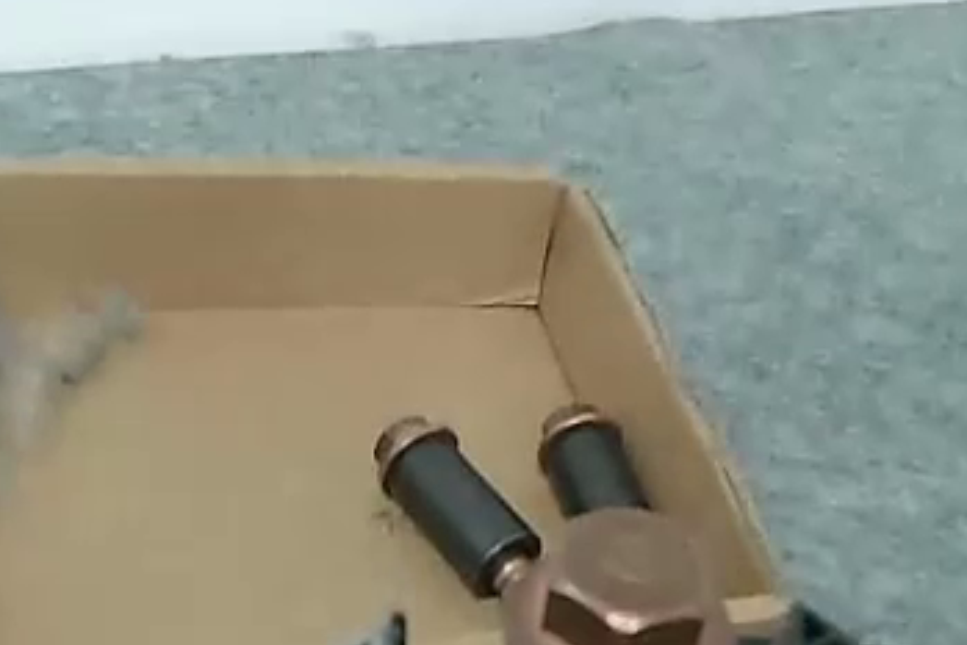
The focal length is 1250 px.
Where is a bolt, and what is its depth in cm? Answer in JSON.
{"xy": [453, 507], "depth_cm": 28.7}
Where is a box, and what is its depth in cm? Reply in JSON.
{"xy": [220, 195], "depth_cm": 33.1}
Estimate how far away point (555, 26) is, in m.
0.536
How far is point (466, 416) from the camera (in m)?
0.338
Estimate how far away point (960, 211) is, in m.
0.452
